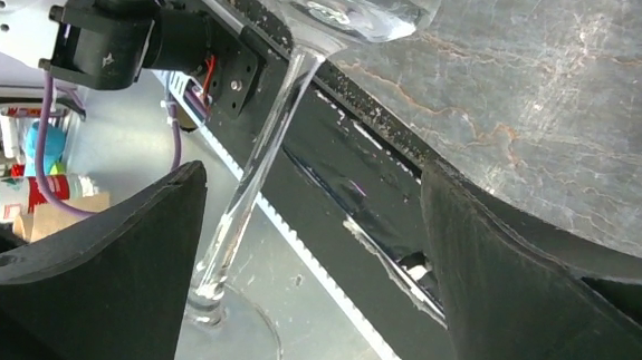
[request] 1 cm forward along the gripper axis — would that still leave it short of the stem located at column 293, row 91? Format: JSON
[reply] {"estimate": true}
